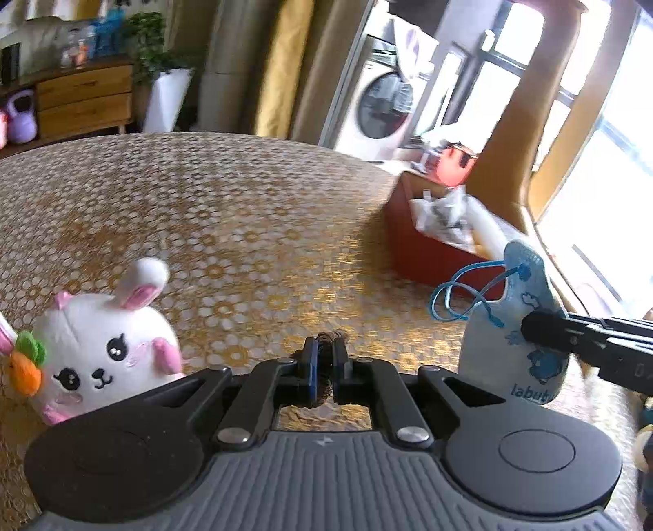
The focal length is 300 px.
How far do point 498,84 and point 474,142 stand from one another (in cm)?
58.8

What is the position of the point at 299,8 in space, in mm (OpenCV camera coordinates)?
(-103, -1197, 1012)

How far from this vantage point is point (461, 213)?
0.366m

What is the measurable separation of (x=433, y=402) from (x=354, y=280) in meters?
0.254

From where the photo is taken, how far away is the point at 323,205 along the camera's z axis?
419 millimetres

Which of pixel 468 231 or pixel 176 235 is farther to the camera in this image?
pixel 468 231

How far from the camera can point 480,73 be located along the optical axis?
1.953 metres

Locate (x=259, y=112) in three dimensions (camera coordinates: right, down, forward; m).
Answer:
(-0.309, -0.770, 1.336)

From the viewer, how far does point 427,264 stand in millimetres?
336

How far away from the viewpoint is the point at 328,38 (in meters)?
1.150

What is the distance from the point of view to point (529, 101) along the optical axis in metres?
0.536

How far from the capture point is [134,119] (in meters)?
1.251

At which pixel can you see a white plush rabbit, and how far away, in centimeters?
[108, 347], 11.9 centimeters

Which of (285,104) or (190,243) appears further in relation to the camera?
(285,104)

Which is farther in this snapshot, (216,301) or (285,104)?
(285,104)

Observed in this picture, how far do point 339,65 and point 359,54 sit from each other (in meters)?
0.181

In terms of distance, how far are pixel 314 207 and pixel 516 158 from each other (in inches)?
22.71

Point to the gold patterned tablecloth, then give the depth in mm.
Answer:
(229, 213), 348 mm

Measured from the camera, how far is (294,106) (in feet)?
4.641
